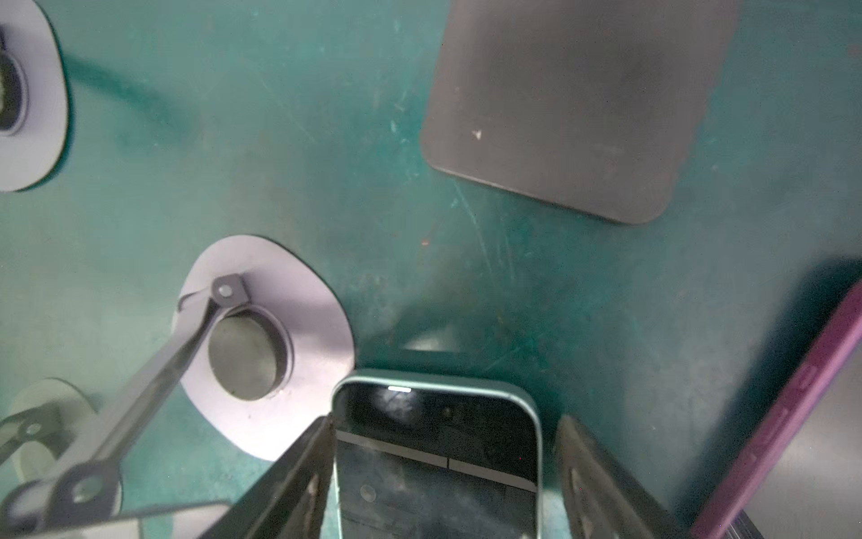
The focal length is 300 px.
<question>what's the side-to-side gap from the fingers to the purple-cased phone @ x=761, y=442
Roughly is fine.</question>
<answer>right 0.08 m</answer>
